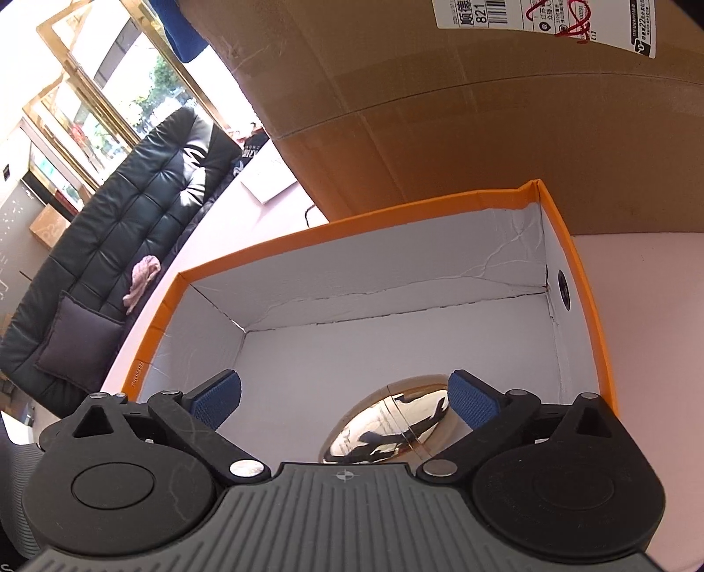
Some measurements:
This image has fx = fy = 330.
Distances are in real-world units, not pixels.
Straight-line distance, the spot at x=307, y=351 to the spot at x=493, y=90: 9.2 inches.
Straight-line distance, the spot at x=189, y=159 to the spot at x=504, y=181: 73.7 inches.
Straight-line distance, the spot at x=499, y=141 to the spot at x=412, y=197: 3.0 inches.
The z-distance from the camera to the spot at x=561, y=390 is 6.2 inches.
